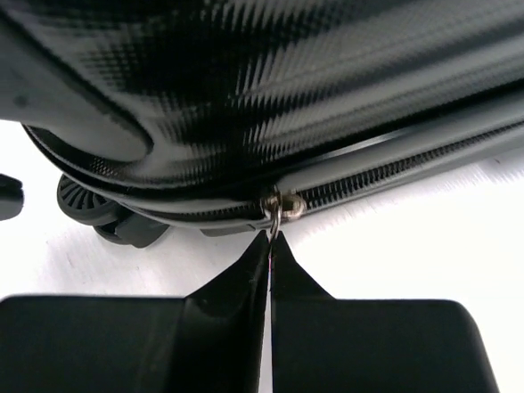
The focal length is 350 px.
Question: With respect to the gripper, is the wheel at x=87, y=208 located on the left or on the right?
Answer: Left, judging by the image.

